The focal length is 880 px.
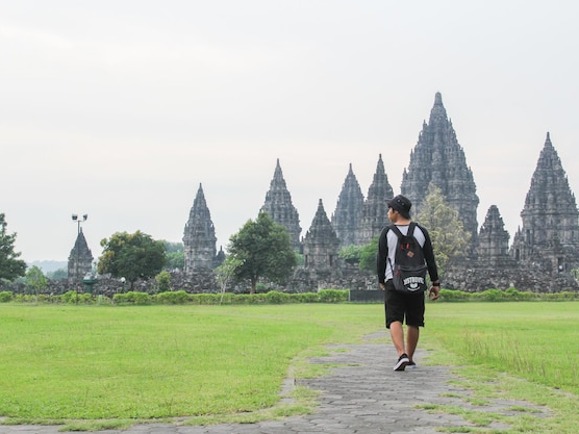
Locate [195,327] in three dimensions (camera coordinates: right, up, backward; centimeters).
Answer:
(-250, -293, -2340)

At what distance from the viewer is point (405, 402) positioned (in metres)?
9.63

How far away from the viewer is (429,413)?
897cm

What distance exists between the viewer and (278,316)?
1278 inches

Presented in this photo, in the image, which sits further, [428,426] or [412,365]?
[412,365]

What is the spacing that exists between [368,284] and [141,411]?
6509cm

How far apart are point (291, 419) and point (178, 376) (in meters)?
3.69

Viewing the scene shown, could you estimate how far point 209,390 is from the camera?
10.5 m

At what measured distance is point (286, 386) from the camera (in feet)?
36.0

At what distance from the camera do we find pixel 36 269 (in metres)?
57.8

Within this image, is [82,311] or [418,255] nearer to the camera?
[418,255]

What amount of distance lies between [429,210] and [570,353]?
210ft

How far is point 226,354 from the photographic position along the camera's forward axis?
49.7ft

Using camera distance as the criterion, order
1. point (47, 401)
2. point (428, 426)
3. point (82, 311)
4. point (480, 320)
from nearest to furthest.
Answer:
1. point (428, 426)
2. point (47, 401)
3. point (480, 320)
4. point (82, 311)

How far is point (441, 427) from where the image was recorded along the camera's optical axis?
8.24m

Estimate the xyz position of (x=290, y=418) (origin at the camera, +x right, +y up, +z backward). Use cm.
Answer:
(1, -200, -873)

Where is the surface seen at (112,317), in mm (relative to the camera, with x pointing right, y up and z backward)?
(-5739, -3285, -28730)

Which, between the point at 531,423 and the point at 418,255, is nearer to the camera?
the point at 531,423

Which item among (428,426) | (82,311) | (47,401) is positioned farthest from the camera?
(82,311)

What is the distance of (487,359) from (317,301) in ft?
140

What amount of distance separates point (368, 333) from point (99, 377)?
10853 mm

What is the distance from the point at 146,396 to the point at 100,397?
1.72ft

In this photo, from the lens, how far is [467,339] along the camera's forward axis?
17.8 meters
